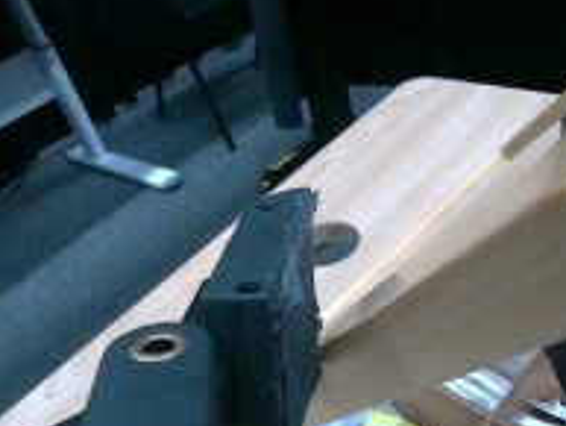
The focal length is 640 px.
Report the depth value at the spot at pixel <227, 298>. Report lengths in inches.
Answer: 3.2
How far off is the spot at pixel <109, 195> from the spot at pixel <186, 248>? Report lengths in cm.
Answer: 43.5
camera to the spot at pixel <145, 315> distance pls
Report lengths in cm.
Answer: 44.4
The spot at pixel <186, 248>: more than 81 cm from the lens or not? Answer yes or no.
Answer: yes
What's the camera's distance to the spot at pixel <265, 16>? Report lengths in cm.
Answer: 148.3
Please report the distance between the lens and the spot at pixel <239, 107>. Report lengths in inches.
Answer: 88.6
